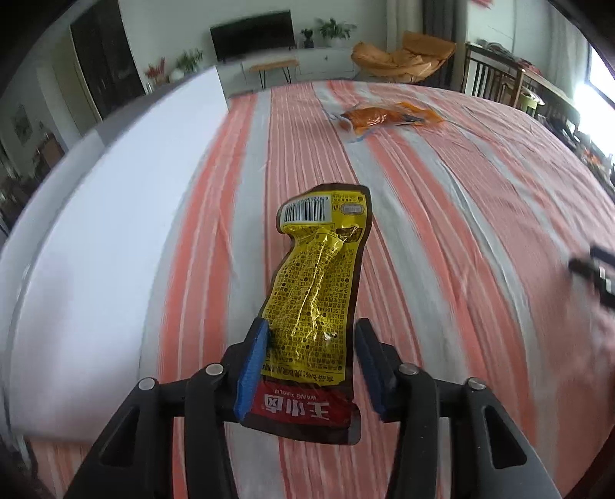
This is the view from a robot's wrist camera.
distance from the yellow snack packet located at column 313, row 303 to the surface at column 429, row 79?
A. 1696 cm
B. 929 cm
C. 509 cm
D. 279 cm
D
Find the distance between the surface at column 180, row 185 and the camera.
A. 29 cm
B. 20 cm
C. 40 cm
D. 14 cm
B
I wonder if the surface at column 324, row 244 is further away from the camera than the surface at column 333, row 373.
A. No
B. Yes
B
